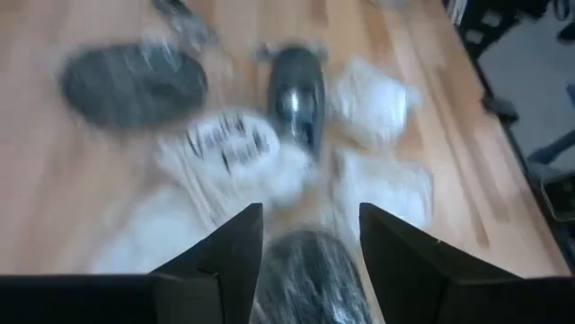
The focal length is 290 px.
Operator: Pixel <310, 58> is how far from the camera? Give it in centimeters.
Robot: 23.6 centimetres
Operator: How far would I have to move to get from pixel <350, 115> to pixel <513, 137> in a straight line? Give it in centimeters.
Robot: 25.2 centimetres
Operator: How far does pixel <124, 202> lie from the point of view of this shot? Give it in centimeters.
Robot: 17.9 centimetres
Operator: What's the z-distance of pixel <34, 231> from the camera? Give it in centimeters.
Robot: 15.7 centimetres
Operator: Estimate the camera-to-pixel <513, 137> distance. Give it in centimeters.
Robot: 36.8 centimetres
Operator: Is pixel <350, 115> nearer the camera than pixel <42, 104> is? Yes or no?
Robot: no
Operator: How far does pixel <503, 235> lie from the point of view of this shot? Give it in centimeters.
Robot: 28.1 centimetres
